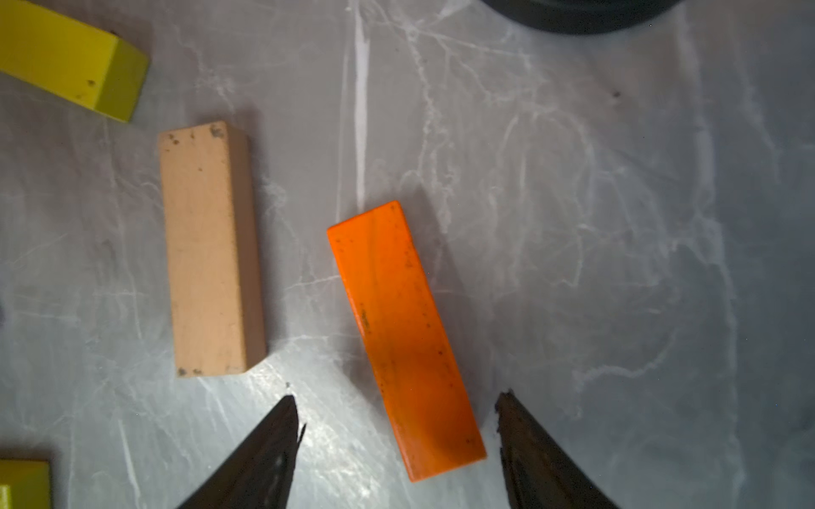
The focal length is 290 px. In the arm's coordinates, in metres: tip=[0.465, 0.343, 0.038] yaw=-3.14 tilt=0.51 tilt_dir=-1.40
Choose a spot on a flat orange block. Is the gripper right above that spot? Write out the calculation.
Flat orange block: at (406, 340)
Going straight down, the gripper lands at: (402, 400)
Offset right in the image ~ 0.002 m
Offset up in the image ~ 0.020 m
Image right, in the arm's axes = (cos(yaw), sin(yaw)) = (cos(-3.14), sin(-3.14)) = (-1.000, -0.002)
Image up, in the arm's axes = (-sin(yaw), cos(yaw)) = (0.002, -1.000)
Move = offset right * image right + offset up * image up = 0.002 * (-1.000, -0.002) + 0.020 * (0.002, -1.000) = (-0.002, -0.020) m
New position = tip + move = (0.465, 0.343) + (-0.002, -0.020) = (0.463, 0.323) m
Distance to move = sqrt((-0.002)**2 + (-0.020)**2) = 0.02010 m
Lined up (within 0.02 m)? 0.02010 >= 0.02, so no
